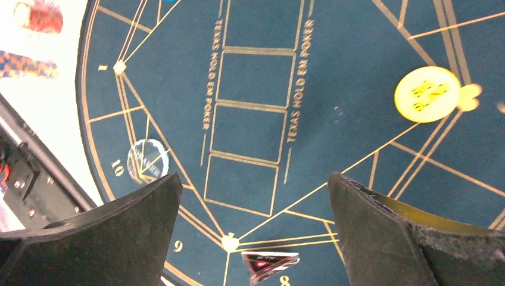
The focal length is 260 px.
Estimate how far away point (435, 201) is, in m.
0.243
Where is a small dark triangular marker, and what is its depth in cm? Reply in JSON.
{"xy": [269, 264], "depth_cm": 26.9}
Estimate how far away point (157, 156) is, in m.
0.347
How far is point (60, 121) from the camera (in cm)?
42.1
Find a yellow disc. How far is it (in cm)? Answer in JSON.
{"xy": [427, 94], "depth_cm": 23.6}
